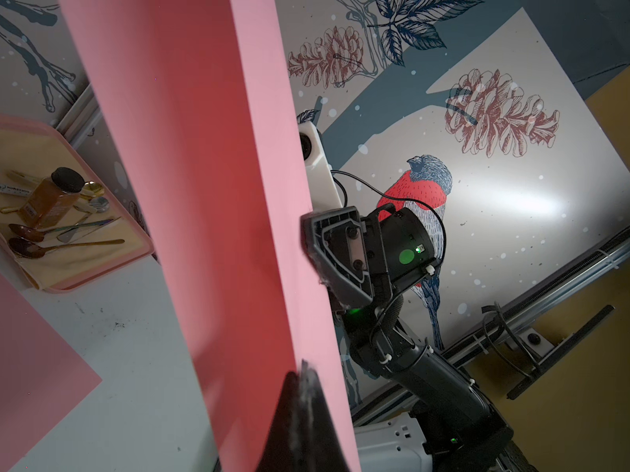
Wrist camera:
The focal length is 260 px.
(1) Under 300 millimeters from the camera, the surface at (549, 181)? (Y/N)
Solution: N
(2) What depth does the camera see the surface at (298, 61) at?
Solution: roughly 58.2 centimeters
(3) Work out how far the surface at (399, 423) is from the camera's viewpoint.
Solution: roughly 39.3 centimeters
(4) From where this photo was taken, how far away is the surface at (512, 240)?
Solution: roughly 64.8 centimeters
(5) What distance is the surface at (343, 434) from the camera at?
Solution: roughly 15.9 centimeters
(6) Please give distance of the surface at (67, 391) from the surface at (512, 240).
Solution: roughly 87.0 centimeters
